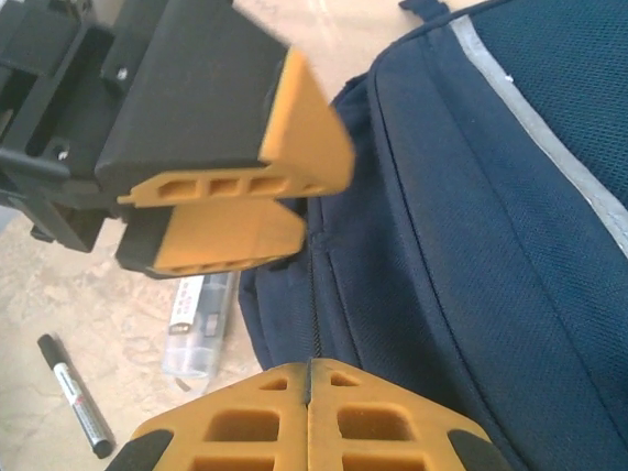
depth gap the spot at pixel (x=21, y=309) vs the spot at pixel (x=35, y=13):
0.33 metres.
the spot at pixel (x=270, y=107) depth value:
0.11 metres.
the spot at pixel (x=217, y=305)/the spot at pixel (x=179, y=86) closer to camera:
The spot at pixel (x=179, y=86).
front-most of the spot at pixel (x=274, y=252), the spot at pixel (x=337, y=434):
The spot at pixel (x=337, y=434).
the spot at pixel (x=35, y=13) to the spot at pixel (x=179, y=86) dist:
0.04 metres.
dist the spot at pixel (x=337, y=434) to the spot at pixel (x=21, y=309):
0.48 metres.
